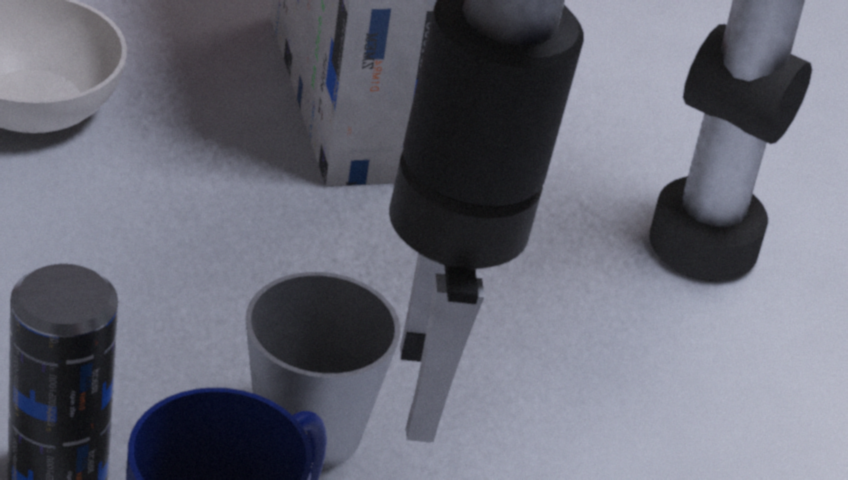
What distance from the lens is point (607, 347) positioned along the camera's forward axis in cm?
134.9

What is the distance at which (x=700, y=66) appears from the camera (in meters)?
1.333

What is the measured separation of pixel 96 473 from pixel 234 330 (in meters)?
0.162

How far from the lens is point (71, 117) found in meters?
1.404

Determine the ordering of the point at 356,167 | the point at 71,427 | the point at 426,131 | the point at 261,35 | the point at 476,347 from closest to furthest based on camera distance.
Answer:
1. the point at 426,131
2. the point at 71,427
3. the point at 476,347
4. the point at 356,167
5. the point at 261,35

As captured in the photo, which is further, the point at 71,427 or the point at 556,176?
the point at 556,176

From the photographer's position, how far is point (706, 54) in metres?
1.332

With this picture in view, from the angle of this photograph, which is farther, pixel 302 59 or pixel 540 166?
pixel 302 59

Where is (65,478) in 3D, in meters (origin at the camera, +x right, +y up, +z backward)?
(-0.185, -0.123, -1.174)

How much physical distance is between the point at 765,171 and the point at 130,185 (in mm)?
418

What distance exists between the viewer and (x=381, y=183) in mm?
1438

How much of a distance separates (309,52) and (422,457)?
1.034 ft

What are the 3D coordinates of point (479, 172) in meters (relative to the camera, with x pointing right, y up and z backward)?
(0.023, 0.029, -0.961)

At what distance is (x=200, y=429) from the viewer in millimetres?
1132

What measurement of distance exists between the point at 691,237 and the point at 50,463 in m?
0.434

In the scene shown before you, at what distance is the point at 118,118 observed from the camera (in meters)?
1.456

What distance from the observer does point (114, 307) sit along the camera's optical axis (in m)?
1.127
